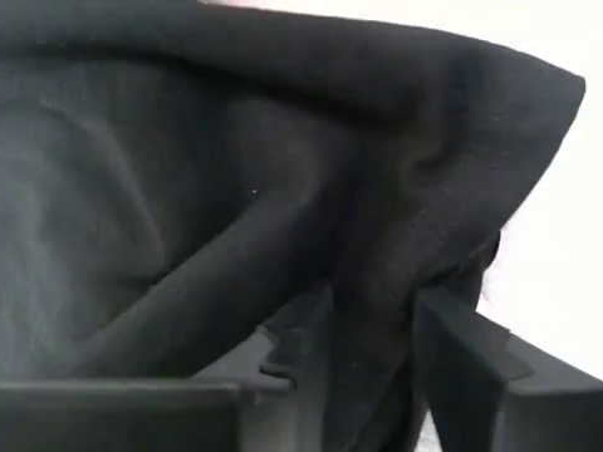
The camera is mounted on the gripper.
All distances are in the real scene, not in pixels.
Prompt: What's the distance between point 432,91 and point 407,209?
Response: about 1.2 in

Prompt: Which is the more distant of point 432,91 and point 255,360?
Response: point 432,91

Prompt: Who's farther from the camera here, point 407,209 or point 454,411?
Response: point 407,209

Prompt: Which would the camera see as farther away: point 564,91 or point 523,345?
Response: point 564,91

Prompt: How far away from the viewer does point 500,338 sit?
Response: about 2.7 in

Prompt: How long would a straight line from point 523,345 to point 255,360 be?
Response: about 1.8 in

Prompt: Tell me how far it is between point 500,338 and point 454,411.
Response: about 0.6 in

